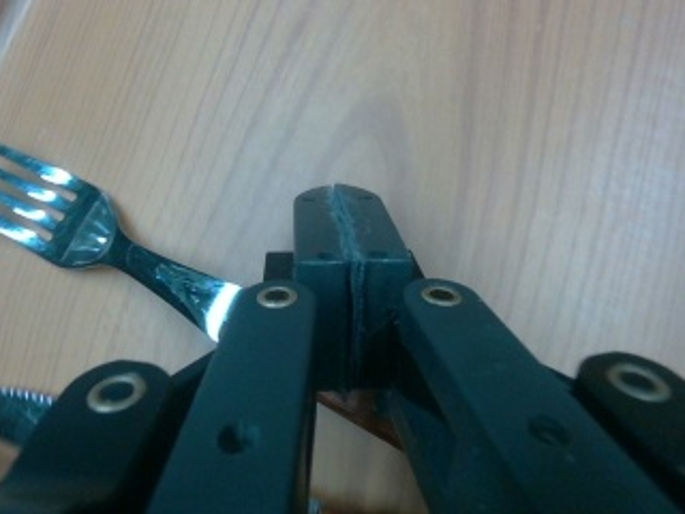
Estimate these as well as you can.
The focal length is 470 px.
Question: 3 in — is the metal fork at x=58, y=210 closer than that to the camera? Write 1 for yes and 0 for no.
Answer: 0

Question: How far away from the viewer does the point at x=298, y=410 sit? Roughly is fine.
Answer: About 5 cm

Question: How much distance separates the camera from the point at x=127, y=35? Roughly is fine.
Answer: About 14 cm

